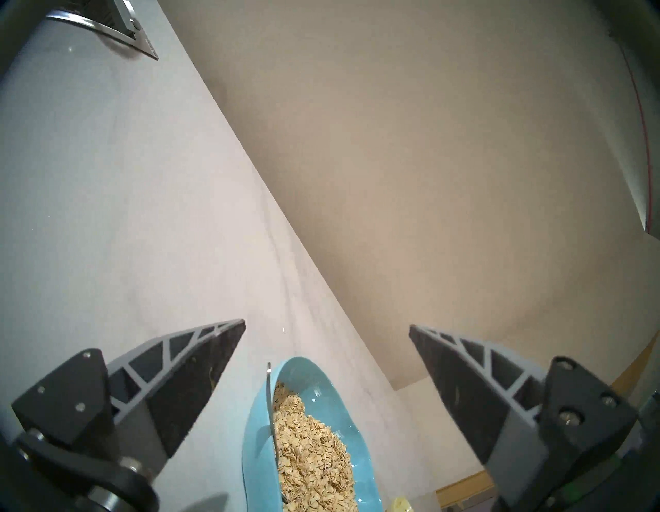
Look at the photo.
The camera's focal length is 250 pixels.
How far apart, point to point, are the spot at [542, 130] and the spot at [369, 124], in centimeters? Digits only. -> 74
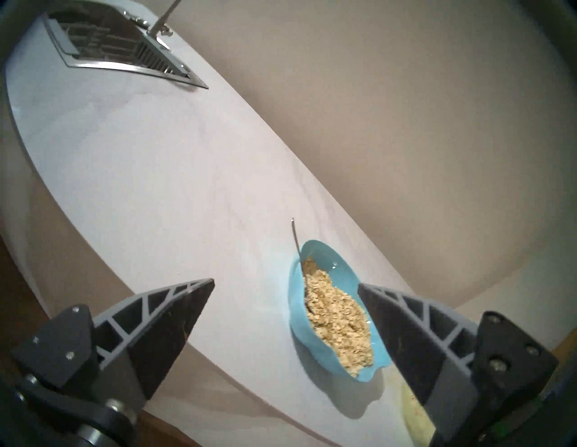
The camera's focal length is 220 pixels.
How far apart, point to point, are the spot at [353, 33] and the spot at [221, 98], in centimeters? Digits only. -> 64
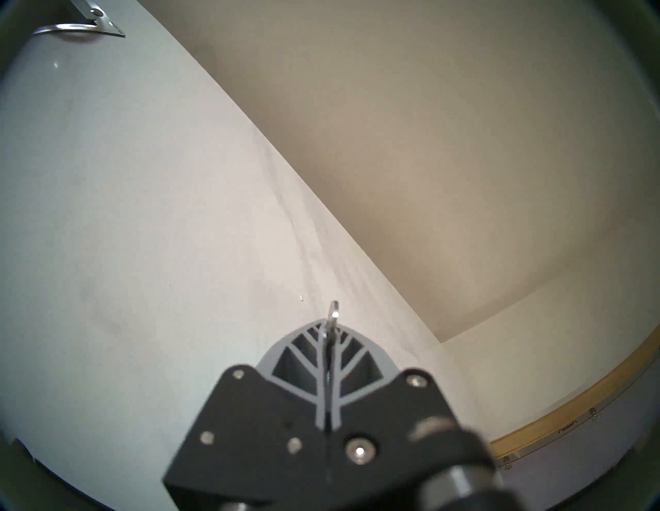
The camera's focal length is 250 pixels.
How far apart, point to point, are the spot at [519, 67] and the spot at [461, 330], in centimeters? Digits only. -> 129
